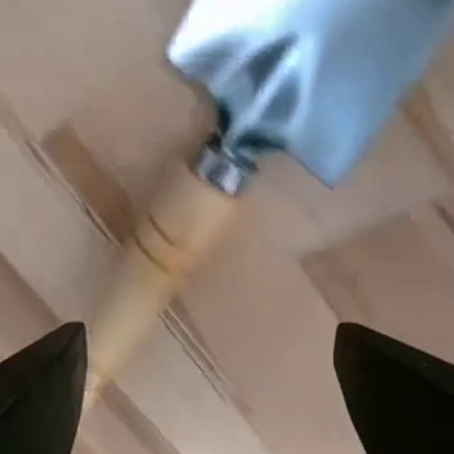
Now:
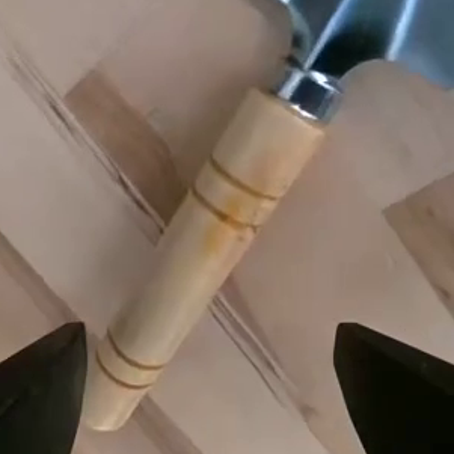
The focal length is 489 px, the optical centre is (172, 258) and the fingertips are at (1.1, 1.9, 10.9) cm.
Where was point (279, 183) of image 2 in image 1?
[201, 241]
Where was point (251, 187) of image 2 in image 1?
[177, 245]
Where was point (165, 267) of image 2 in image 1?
[116, 294]
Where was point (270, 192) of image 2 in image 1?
[193, 249]
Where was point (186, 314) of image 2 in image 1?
[134, 332]
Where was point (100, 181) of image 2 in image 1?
[71, 209]
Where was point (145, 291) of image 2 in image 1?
[101, 313]
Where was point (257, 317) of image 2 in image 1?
[200, 330]
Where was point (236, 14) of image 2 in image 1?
[173, 95]
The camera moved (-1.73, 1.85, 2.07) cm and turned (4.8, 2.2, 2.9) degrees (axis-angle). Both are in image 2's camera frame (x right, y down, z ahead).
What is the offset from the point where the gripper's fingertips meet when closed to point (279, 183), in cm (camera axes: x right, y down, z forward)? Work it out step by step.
Same point in image 1: (201, 241)
Lens distortion: small
Corrected for the turn = (201, 241) rotated by (-4.8, -2.2, -2.9) degrees = (182, 281)
Parallax in y = 281 - 183 = 98 px
Pixels from centre = 281 - 258 = 23 px
Depth = (focal length * move down - pixels from centre * move ahead) / parallax = (489 * 1.85 - 23 * 2.07) / 98 = (904.65 - 47.61) / 98 = 857.04 / 98 = 8.7 cm
Right of the camera = (x - centre x) * depth / focal length = (279 - 172) * 8.7 / 489 = 1.9 cm
Down from the camera = (y - centre y) * depth / focal length = (183 - 258) * 8.7 / 489 = -1.3 cm
Offset = (right, down, depth) - fingertips = (1.9, -1.3, 8.7) - (1.1, 1.9, 10.9) = (0.8, -3.2, -2.2) cm
Between the fingers? no
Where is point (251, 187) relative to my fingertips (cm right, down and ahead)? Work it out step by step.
Same point in image 1: (177, 245)
Lens distortion: small
Corrected for the turn = (177, 245) rotated by (-4.8, -2.2, -2.9) degrees = (159, 286)
Parallax in y = 286 - 187 = 99 px
Pixels from centre = 286 - 258 = 28 px
Depth = (focal length * move down - pixels from centre * move ahead) / parallax = (489 * 1.85 - 28 * 2.07) / 99 = (904.65 - 57.96) / 99 = 846.69 / 99 = 8.6 cm
Right of the camera = (x - centre x) * depth / focal length = (251 - 172) * 8.6 / 489 = 1.4 cm
Down from the camera = (y - centre y) * depth / focal length = (187 - 258) * 8.6 / 489 = -1.2 cm
Offset = (right, down, depth) - fingertips = (1.4, -1.2, 8.6) - (1.1, 1.9, 10.9) = (0.3, -3.1, -2.3) cm
Between the fingers? no
